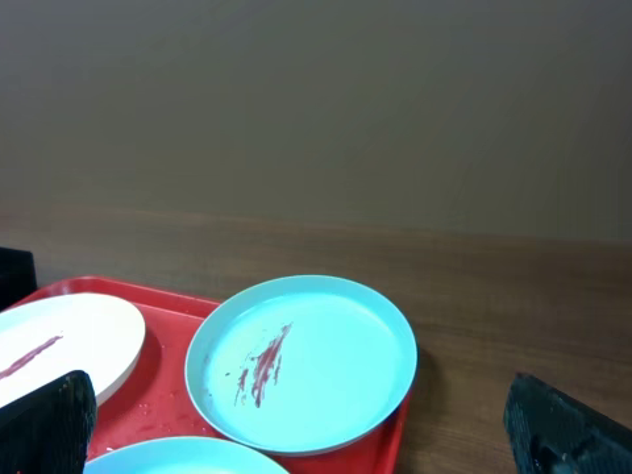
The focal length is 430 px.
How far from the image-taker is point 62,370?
1.188 ft

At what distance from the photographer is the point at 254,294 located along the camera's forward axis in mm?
409

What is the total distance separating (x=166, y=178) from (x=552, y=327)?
575 millimetres

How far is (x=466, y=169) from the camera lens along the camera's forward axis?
0.57 meters

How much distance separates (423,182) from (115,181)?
50.9 centimetres

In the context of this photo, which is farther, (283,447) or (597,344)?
(597,344)

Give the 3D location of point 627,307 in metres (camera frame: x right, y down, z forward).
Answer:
(0.313, 0.071, 0.438)

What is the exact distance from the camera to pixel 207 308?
0.43m

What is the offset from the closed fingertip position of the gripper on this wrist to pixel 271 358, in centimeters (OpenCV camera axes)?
(-3.4, 6.8, 26.5)

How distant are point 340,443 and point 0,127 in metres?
0.81

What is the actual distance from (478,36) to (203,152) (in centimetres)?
40.7

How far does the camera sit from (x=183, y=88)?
61.7 centimetres

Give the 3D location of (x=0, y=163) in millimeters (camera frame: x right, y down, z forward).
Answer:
(-590, -137, 769)

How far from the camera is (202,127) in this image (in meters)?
0.64

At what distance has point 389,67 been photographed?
0.54 m

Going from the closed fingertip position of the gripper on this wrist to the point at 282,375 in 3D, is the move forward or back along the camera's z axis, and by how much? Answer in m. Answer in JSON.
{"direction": "forward", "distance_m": 0.249}

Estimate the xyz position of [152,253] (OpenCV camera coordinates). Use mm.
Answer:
(-225, 23, 576)

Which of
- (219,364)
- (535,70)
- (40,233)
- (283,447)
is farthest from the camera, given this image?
(40,233)

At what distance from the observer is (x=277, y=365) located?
353 mm

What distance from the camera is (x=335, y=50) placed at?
54.4 centimetres

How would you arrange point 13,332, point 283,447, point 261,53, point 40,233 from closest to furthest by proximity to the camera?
point 283,447 → point 13,332 → point 261,53 → point 40,233

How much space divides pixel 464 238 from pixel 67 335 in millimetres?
489

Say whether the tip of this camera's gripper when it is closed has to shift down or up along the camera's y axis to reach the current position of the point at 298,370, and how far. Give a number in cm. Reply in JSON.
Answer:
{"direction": "down", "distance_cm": 7.4}

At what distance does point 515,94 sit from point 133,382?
515mm

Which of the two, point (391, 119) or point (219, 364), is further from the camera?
point (391, 119)

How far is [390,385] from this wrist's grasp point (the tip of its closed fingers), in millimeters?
251

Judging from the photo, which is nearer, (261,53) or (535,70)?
(535,70)
